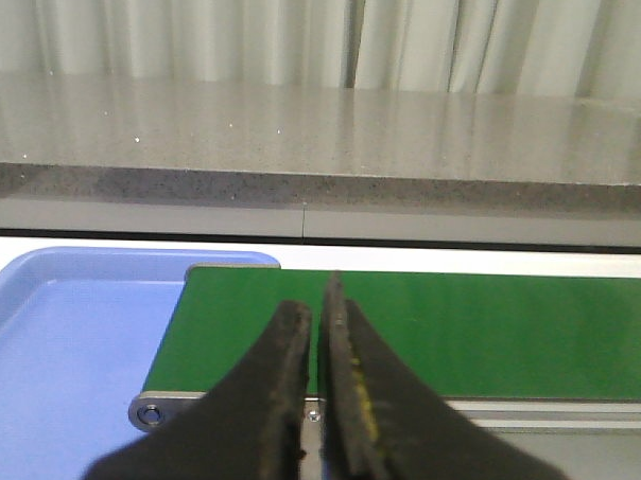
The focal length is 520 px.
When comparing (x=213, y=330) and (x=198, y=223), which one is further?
(x=198, y=223)

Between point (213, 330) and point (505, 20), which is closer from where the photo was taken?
point (213, 330)

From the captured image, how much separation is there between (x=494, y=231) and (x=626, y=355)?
0.946 ft

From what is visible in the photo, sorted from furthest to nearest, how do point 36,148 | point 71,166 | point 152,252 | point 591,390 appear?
point 36,148, point 71,166, point 152,252, point 591,390

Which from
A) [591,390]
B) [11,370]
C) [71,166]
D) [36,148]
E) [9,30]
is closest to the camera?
[591,390]

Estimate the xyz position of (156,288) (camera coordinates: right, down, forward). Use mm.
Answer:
(-166, 49, 531)

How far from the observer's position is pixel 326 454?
0.313ft

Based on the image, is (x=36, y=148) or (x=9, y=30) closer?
(x=36, y=148)

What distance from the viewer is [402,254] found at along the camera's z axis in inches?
24.70

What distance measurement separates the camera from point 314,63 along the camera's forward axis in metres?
1.116

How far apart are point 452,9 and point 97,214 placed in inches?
32.82

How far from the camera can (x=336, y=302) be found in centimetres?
11.4

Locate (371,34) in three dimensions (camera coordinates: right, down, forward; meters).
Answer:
(0.110, -0.440, 1.096)

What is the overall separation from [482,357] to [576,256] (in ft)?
1.157

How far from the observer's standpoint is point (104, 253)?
532 millimetres

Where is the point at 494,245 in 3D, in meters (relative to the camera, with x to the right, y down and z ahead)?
(0.214, 0.006, 0.645)

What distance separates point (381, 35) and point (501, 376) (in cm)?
92.8

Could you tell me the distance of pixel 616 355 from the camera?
36.1 centimetres

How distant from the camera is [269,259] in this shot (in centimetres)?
53.8

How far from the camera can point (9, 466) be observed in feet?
1.101

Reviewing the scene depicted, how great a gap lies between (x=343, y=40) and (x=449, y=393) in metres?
0.934

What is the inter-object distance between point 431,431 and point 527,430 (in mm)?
296

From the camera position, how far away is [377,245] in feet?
2.119
